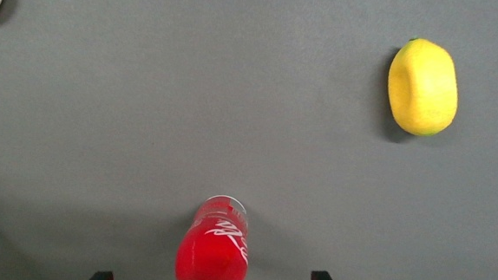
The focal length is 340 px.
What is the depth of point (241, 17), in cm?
32.0
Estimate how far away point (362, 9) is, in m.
0.316
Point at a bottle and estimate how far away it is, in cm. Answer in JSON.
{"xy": [212, 253], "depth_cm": 20.7}
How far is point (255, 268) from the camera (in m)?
0.350
